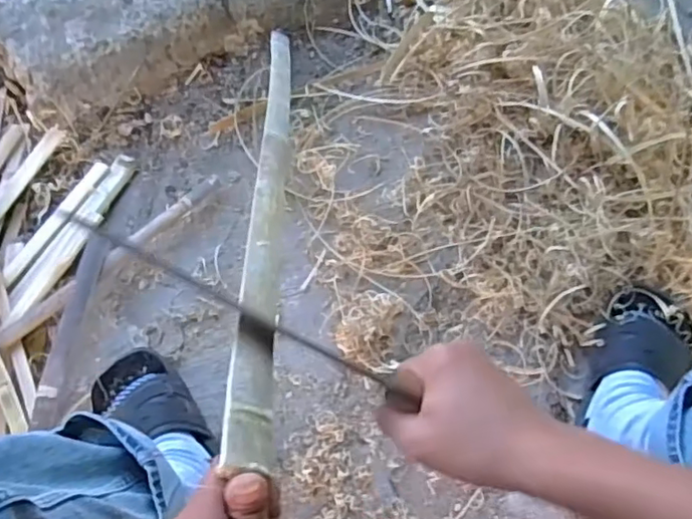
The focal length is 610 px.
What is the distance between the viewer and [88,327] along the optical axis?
0.80 meters

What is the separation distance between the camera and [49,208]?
0.89 meters

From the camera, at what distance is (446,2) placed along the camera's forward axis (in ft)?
3.06

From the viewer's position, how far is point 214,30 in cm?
95.6

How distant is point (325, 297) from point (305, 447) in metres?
0.20

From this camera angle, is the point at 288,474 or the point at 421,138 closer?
the point at 288,474

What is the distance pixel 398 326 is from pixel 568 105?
36.4 cm

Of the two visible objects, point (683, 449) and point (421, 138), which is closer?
point (683, 449)

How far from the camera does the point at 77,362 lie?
30.84 inches

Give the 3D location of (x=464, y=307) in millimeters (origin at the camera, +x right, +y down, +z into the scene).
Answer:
(158, 64, 817)

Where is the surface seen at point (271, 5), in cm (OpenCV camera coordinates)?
(-11.8, -40.3, 96.9)

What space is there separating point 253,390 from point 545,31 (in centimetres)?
72.9

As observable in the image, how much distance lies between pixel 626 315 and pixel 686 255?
0.445 feet

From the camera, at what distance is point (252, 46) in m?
0.98

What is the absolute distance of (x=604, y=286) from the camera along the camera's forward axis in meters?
0.79

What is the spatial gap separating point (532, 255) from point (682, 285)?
0.19m

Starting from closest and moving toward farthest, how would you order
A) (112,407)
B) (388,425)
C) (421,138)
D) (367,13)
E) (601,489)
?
(601,489)
(388,425)
(112,407)
(421,138)
(367,13)

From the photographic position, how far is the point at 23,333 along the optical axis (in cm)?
77.4

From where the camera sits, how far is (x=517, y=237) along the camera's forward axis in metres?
0.81

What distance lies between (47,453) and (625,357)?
2.000 feet

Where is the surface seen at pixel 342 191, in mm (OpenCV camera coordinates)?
(-4, -98, 880)

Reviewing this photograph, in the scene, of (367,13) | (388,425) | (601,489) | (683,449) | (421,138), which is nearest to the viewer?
(601,489)
